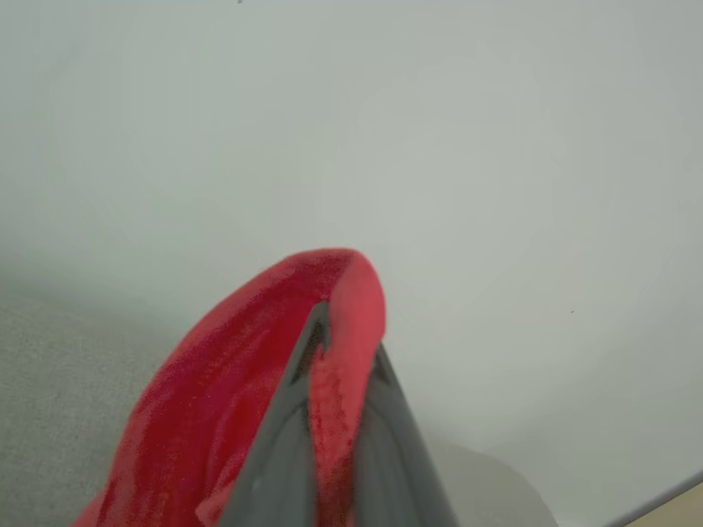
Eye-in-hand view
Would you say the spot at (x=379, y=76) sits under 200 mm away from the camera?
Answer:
no
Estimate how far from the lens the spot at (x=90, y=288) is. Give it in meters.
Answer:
about 0.457 m
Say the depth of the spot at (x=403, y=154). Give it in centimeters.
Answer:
about 47.1 cm
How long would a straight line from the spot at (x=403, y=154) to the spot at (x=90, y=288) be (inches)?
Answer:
about 13.8 in
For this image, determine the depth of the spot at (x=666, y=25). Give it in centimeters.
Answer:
about 45.8 cm
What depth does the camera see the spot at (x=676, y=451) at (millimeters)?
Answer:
about 1040 mm
